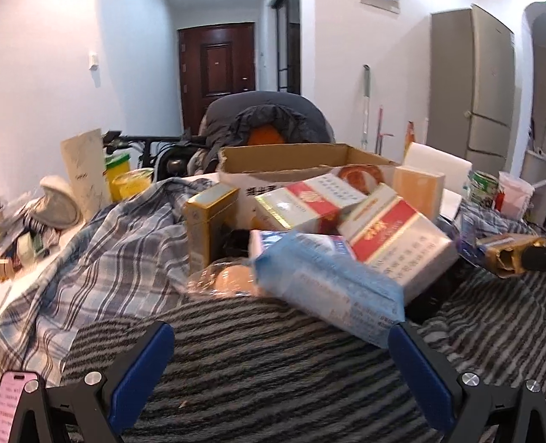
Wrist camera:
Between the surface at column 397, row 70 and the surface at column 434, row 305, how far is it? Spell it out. One hundred ninety-one centimetres.
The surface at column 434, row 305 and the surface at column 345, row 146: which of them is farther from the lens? The surface at column 345, row 146.
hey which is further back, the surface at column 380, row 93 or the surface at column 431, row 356 The surface at column 380, row 93.
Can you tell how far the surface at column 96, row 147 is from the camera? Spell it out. Thirty-seven centimetres.
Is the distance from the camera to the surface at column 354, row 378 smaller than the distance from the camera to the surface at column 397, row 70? Yes.
